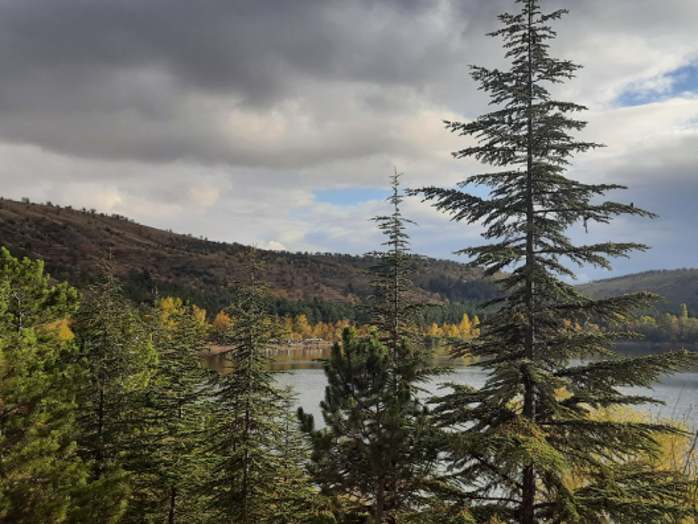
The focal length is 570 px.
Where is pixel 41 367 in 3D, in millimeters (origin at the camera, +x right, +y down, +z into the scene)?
(-7146, 2445, 13789)

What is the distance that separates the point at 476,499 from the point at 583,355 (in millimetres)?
3612

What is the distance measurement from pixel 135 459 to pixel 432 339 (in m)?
9.45

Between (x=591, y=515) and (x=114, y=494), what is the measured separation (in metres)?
10.3

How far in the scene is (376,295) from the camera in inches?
758

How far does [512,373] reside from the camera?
10617 millimetres

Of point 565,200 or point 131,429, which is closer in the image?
point 565,200

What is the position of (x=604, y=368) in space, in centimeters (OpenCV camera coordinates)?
(466, 194, 1036)

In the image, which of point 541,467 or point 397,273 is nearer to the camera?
point 541,467

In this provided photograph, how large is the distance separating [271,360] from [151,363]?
8864 millimetres

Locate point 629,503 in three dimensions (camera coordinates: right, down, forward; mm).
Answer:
(4847, 4152, 9921)

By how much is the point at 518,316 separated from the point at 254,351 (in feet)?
21.3

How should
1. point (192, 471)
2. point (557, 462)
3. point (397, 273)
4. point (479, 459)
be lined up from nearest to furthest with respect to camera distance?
point (557, 462), point (479, 459), point (192, 471), point (397, 273)

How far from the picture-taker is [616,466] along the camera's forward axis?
11.1 metres

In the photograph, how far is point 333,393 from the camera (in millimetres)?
11729

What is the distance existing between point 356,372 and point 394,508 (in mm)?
2946

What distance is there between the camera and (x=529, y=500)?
11.2m

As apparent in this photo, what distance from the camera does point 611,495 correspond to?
399 inches

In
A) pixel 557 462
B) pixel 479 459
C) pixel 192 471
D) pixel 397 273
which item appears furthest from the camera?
pixel 397 273

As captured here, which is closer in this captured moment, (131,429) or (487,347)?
(487,347)

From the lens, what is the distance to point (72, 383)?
570 inches

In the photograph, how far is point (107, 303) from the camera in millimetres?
18962

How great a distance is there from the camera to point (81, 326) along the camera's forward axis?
18885 millimetres
